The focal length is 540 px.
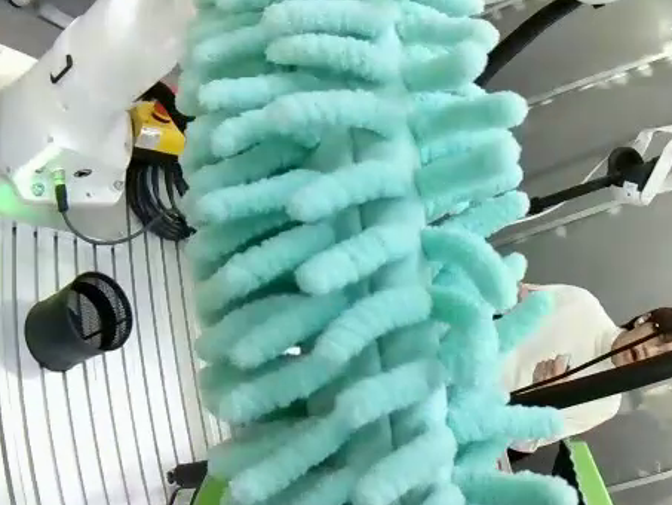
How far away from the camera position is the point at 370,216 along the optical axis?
0.108 meters

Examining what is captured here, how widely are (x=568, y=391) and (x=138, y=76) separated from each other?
1.545ft

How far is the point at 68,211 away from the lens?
60.6cm

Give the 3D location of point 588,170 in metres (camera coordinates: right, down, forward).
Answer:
(1.163, -0.402, 2.296)

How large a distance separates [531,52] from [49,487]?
2595 mm

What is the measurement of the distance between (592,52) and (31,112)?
2473 millimetres

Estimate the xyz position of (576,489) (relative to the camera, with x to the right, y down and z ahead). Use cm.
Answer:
(5.4, 5.3, 10.5)

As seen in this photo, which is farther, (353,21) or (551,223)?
(551,223)

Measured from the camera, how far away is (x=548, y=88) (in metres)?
2.364

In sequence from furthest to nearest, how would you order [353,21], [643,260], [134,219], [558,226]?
1. [558,226]
2. [643,260]
3. [134,219]
4. [353,21]

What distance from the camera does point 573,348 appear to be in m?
1.515

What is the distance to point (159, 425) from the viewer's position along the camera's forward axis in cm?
63.7

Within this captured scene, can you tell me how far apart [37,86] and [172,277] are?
351 millimetres

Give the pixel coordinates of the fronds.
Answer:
(344, 232)

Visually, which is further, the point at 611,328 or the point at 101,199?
the point at 611,328

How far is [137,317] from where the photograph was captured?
671 mm

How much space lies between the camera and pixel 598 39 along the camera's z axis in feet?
7.327

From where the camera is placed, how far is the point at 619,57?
7.201ft
